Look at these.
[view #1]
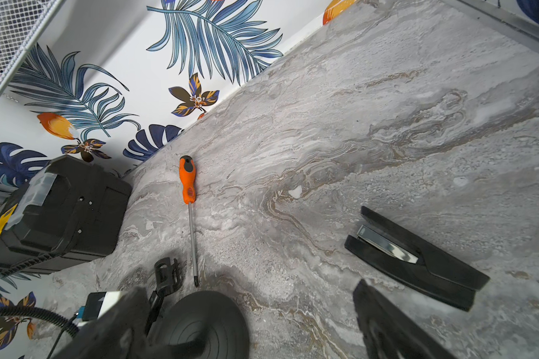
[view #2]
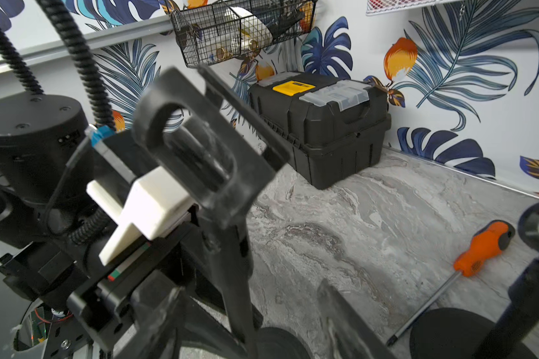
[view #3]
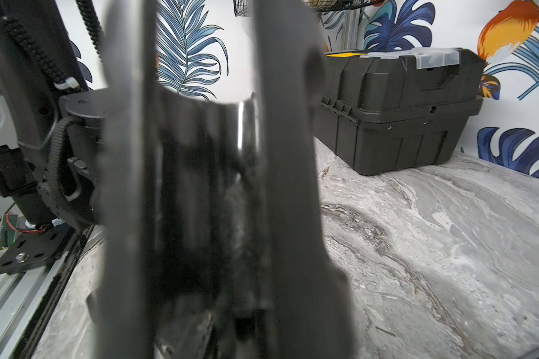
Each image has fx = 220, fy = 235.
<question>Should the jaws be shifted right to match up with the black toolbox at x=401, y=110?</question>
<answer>Yes.</answer>
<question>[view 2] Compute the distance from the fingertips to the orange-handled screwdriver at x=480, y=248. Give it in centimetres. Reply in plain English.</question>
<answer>Estimated at 38.9 cm.</answer>
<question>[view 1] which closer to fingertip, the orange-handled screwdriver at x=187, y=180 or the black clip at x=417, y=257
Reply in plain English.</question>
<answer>Closest is the black clip.</answer>
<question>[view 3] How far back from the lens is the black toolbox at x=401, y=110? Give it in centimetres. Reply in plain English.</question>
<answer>That's 34.3 cm.</answer>
